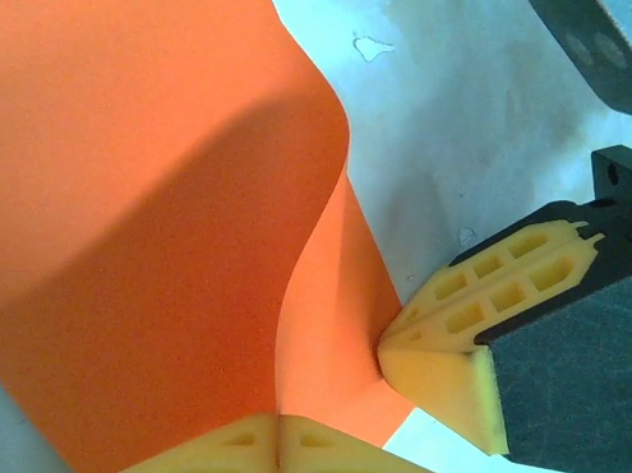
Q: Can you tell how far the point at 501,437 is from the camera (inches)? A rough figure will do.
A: 5 in
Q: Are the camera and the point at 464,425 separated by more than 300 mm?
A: nope
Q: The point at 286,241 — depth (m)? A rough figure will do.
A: 0.13 m
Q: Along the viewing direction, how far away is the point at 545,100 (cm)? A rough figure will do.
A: 22 cm
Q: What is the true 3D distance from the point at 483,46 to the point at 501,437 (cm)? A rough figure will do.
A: 13 cm
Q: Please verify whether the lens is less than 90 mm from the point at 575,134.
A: nope
